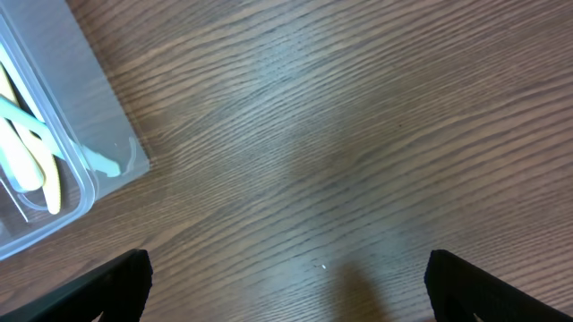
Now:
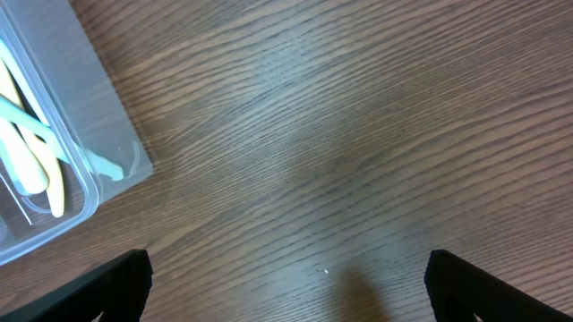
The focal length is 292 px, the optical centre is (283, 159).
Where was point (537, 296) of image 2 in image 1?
[533, 290]
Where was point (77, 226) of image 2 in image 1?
[73, 223]
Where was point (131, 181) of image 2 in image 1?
[127, 177]
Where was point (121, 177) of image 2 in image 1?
[117, 173]
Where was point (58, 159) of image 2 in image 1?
[54, 156]
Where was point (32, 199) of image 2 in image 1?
[28, 196]
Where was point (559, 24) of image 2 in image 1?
[555, 18]
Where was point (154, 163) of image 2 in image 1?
[151, 159]
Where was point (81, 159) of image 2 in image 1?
[77, 156]
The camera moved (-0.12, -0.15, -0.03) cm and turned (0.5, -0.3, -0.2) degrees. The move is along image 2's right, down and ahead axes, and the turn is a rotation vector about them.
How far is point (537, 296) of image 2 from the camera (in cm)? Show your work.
In image 1: (533, 290)
Lens distortion: small
With the camera's turn undone = (533, 290) rotated by (-0.5, 0.3, 0.2) degrees = (536, 295)
Shift in x = 536 - 537 = -1 px, too small to triangulate
Depth ~ 27.0 cm
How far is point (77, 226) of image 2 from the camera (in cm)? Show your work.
In image 1: (73, 223)
Lens distortion: small
With the camera's turn undone = (73, 223) rotated by (-0.5, 0.3, 0.2) degrees = (75, 225)
Shift in x = 75 - 77 = -2 px, too small to triangulate
Depth ~ 31.0 cm
